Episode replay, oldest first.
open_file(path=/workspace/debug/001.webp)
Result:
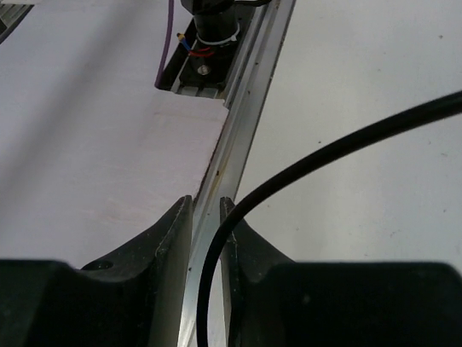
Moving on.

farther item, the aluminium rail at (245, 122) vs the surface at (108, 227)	aluminium rail at (245, 122)
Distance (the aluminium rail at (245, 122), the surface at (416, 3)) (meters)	0.332
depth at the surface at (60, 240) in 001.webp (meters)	0.359
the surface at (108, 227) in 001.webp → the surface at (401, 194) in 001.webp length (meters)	0.307
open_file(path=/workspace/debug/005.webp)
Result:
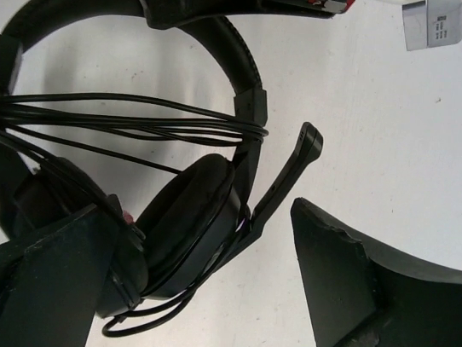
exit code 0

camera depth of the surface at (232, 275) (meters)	0.336
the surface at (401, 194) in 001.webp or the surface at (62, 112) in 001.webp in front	surface at (401, 194) in 001.webp
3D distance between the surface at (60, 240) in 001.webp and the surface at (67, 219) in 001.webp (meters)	0.026
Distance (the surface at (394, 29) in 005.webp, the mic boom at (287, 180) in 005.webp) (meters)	0.298
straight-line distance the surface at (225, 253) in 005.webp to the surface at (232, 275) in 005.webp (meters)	0.153
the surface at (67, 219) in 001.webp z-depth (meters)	0.374
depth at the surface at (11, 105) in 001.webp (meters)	0.509
